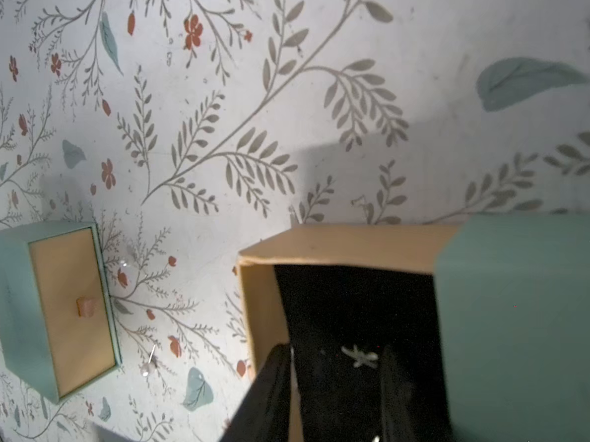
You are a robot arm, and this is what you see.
Input: How far forward is the box located at x=41, y=259, measured from the fingertips along where the gripper points?
Options: 85 millimeters | 184 millimeters
Output: 85 millimeters
Input: To get my fingers lined up with the box located at x=41, y=259, which way and how far do I move sideways?
Options: 171 millimeters left | 171 millimeters right
Output: 171 millimeters left
